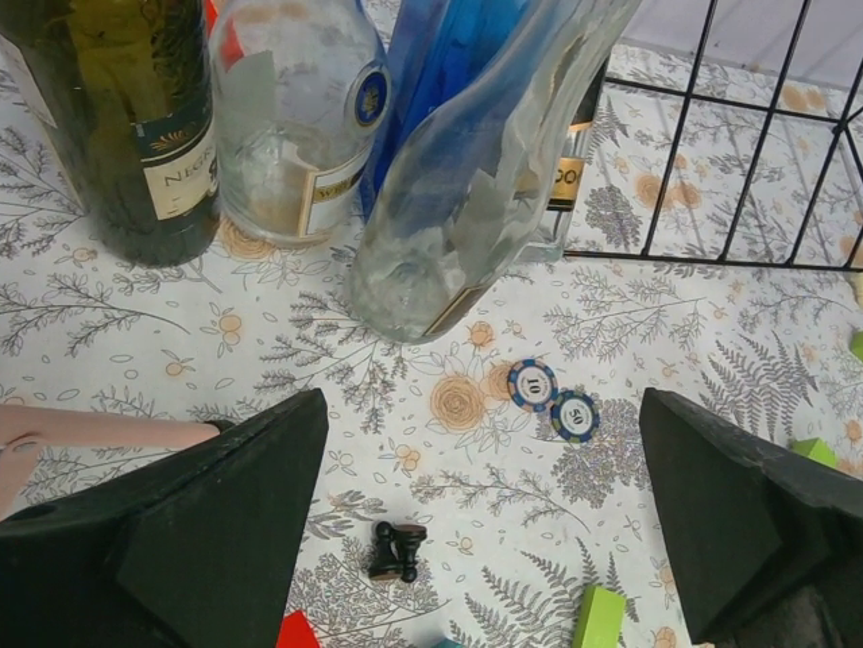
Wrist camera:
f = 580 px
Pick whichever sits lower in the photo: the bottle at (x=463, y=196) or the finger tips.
The finger tips are lower in the photo.

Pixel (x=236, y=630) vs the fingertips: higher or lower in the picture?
In the picture, pixel (x=236, y=630) appears lower than the fingertips.

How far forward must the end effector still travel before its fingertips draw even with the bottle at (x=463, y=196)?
Something like 0.136 metres.

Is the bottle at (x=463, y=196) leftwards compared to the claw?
yes

